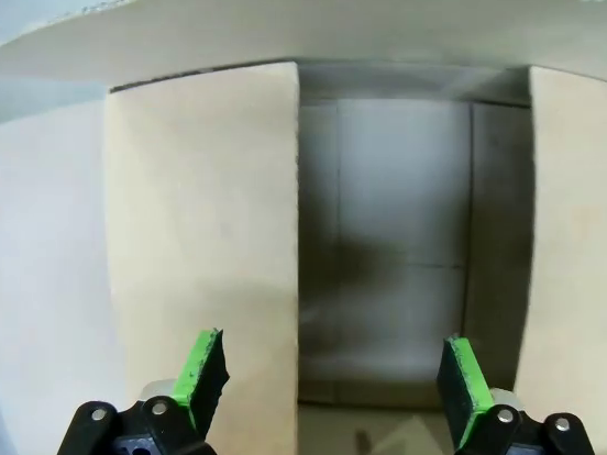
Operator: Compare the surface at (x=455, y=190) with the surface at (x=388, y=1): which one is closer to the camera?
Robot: surface at (x=388, y=1)
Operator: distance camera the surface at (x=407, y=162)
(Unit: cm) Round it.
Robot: 28
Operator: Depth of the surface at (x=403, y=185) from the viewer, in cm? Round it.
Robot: 29
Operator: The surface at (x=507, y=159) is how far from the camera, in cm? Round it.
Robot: 27
